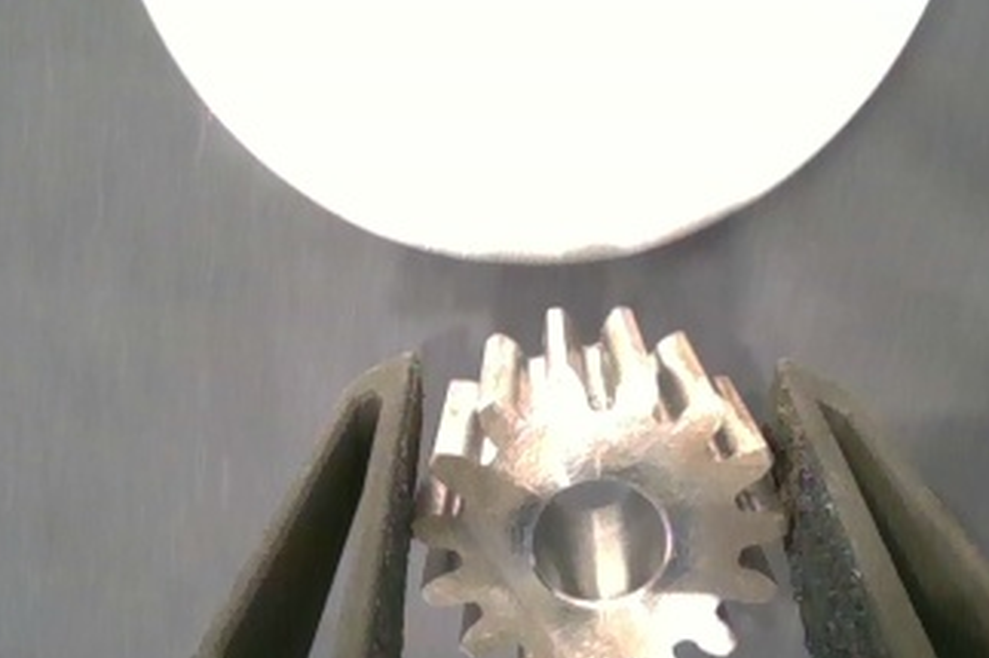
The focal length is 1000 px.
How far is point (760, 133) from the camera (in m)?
0.163
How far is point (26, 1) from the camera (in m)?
0.163
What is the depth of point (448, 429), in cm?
10.9
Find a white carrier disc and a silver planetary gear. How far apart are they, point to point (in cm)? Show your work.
White carrier disc: pixel (540, 87), depth ~ 16.1 cm
Silver planetary gear: pixel (595, 549), depth ~ 11.7 cm
Gap across the image ~ 7.0 cm
Depth gap = 16.1 - 11.7 = 4.4 cm
Straight-line distance = sqrt(gap across the image**2 + depth gap**2) = sqrt(7.0**2 + 4.4**2) = 8.3 cm
